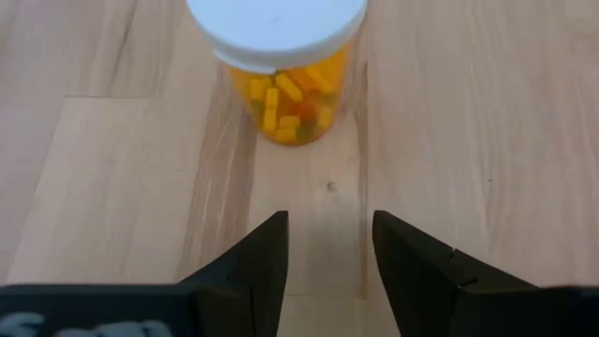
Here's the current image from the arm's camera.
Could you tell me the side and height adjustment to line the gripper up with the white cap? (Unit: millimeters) 17 millimetres to the left and 60 millimetres up.
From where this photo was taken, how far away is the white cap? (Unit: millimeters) It's about 70 millimetres away.
